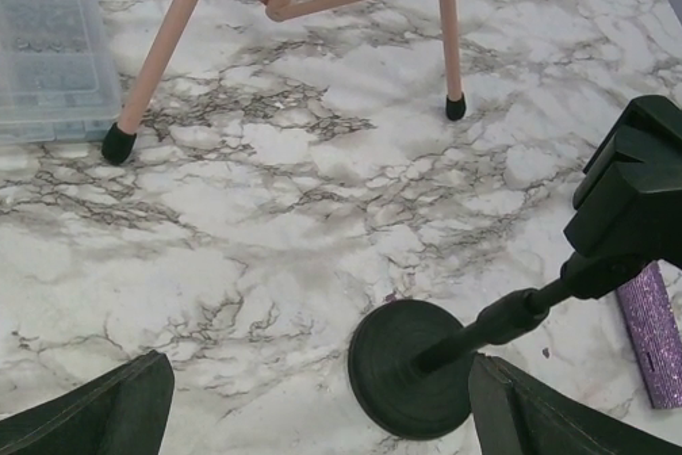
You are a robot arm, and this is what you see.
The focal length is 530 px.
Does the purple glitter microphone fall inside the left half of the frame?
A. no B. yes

A

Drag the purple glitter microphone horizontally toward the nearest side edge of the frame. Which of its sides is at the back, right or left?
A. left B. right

A

